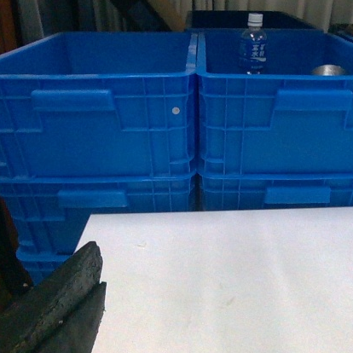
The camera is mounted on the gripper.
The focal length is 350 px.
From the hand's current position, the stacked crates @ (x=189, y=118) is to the left.
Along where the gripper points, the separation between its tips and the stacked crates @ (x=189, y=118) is 392 millimetres.
